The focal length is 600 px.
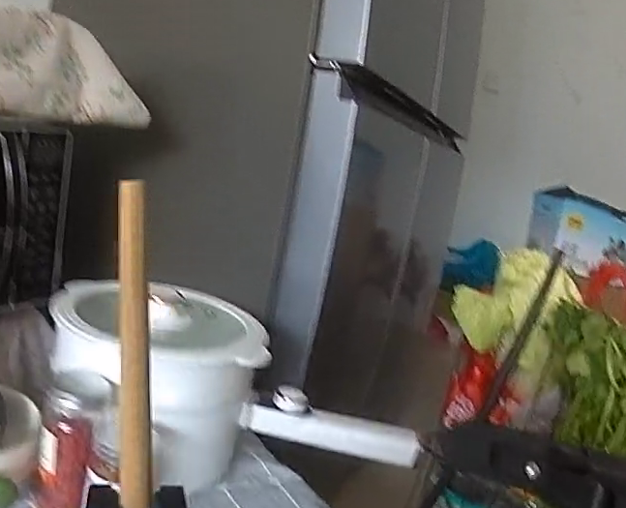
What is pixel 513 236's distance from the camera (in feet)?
9.62

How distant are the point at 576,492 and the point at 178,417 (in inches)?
17.68

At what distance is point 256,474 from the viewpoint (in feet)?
2.21

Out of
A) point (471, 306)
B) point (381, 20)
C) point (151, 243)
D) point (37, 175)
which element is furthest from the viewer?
point (151, 243)

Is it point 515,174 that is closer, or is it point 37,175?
point 37,175

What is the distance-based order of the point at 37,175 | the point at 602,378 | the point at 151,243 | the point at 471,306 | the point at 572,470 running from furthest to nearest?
1. the point at 151,243
2. the point at 37,175
3. the point at 471,306
4. the point at 602,378
5. the point at 572,470

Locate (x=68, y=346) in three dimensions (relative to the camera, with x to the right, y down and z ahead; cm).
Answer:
(-23.7, 8.8, 53.8)

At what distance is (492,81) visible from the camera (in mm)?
2976

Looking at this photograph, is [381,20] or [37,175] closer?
[37,175]

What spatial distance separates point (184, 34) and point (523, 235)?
241.0cm

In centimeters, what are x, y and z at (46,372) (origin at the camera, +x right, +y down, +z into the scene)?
(-38.7, 17.0, 79.7)

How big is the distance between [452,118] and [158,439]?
99.8 cm

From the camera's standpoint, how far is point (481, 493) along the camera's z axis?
0.62 metres

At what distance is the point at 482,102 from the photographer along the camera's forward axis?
3.02 metres

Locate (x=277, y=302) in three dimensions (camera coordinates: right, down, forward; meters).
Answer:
(-0.050, 0.066, 0.823)

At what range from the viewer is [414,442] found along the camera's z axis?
2.098 feet

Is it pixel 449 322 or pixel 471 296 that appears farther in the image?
pixel 449 322

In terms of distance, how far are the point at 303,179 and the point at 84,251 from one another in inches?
16.36

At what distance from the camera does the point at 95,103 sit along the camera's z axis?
704 millimetres

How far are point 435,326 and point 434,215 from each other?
5.303 ft

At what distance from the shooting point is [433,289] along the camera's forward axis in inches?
60.83

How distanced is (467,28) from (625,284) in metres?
0.91

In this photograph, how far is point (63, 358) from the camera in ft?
1.79
